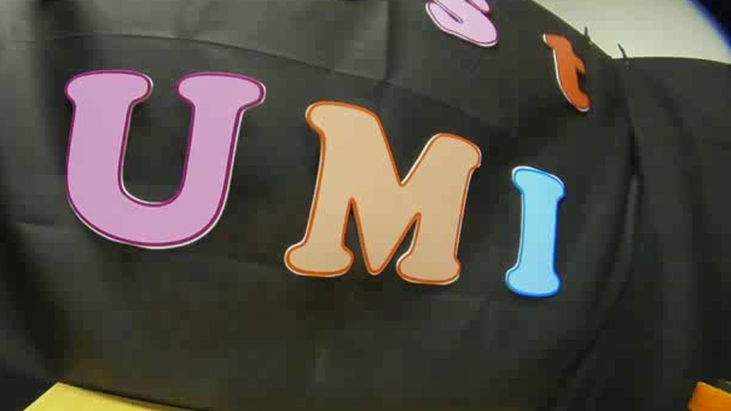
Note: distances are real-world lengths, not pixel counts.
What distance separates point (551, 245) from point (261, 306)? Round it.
Estimated: 58 cm.
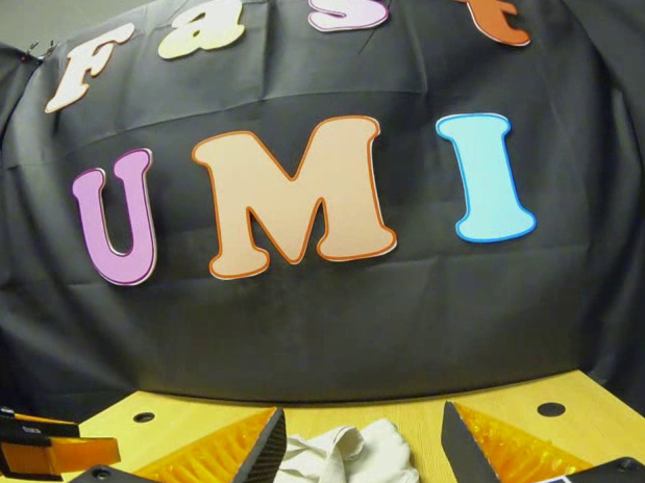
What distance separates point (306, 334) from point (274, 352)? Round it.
Estimated: 9 cm.
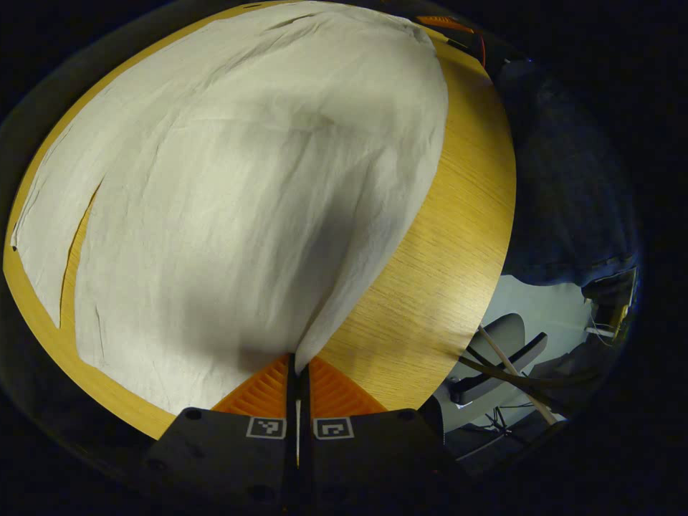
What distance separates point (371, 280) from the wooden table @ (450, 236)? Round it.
Estimated: 7 cm.
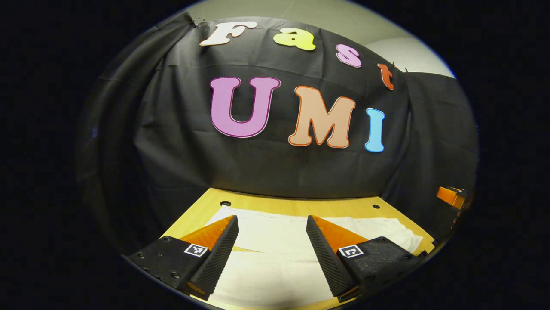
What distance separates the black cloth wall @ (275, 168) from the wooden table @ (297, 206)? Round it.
Estimated: 24 cm.
